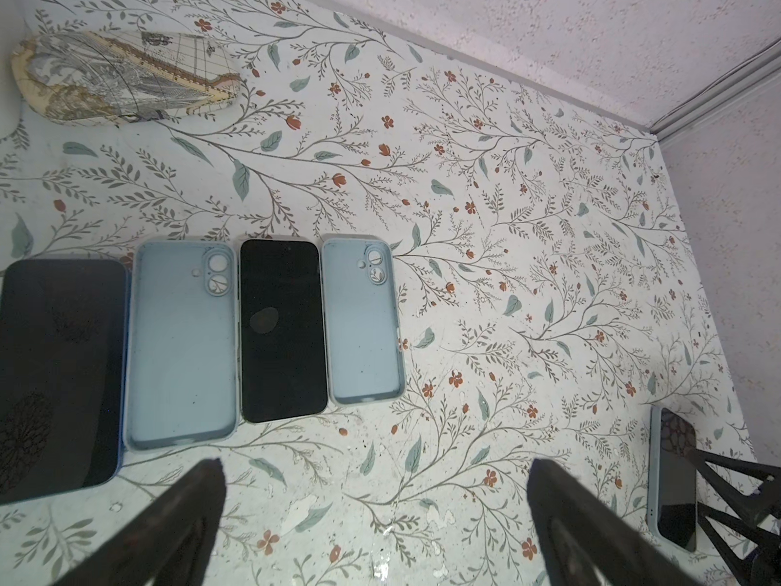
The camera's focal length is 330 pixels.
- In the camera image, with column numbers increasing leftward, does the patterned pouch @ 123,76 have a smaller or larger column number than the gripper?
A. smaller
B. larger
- B
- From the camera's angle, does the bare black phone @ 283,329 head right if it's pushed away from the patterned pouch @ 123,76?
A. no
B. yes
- B
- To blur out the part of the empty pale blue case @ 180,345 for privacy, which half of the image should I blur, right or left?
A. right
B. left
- B
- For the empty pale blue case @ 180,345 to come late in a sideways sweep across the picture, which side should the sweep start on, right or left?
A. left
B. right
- B
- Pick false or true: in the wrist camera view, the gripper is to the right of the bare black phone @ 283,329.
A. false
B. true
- B
